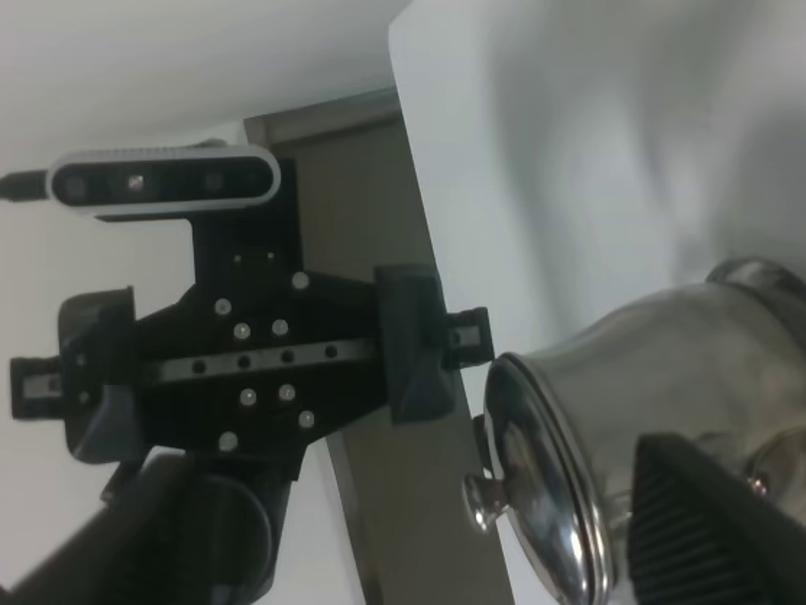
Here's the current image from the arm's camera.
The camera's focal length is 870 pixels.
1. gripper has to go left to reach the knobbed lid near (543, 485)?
No.
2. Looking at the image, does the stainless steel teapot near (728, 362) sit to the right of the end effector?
Yes.
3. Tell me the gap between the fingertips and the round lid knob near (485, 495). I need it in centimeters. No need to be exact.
14 cm.
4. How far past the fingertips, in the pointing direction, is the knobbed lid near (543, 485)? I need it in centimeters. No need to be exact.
9 cm.
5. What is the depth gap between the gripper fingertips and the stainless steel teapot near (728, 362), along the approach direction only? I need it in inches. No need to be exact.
4 in.
